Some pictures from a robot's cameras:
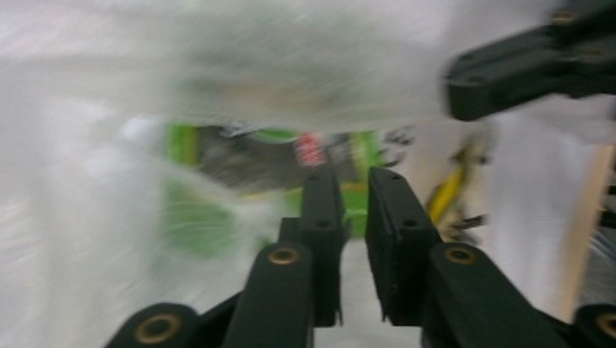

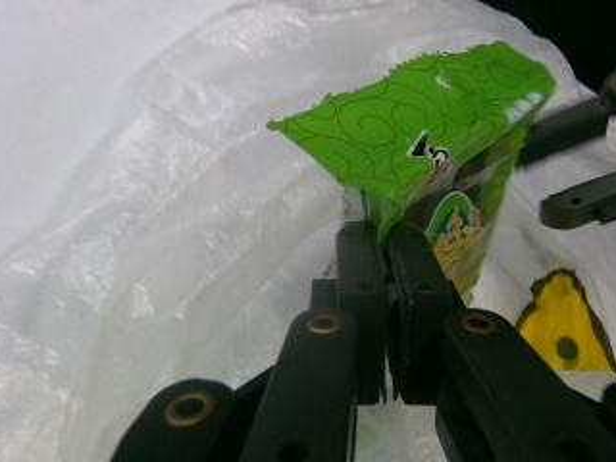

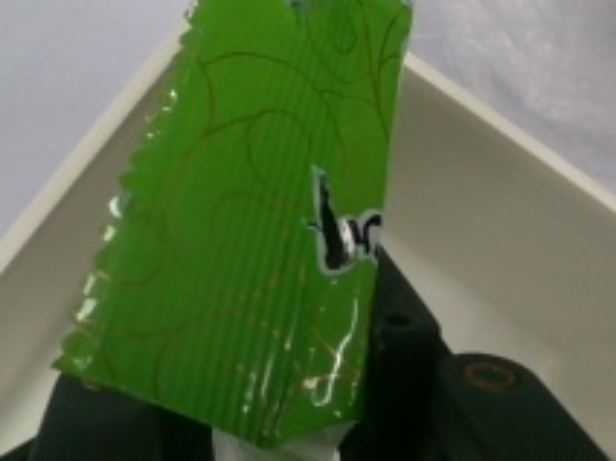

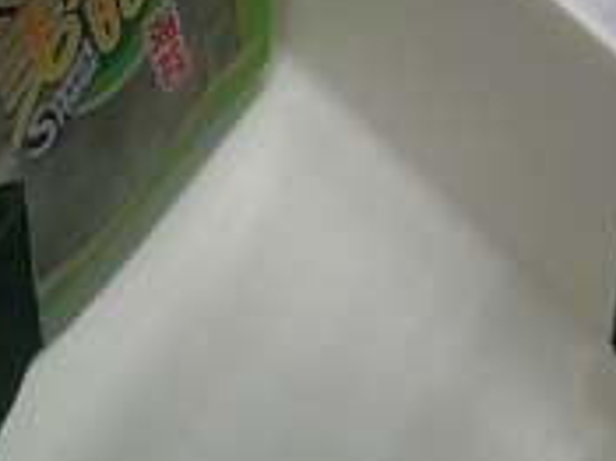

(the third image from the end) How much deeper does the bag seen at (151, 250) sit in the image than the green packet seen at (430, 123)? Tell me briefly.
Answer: About 11.0 cm.
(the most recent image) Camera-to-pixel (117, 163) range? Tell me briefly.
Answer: 16.3 cm, roughly.
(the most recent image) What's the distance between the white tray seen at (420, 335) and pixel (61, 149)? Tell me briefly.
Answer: The distance is about 10.9 cm.
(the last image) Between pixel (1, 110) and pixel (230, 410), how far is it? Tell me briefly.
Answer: Somewhere around 9.8 cm.
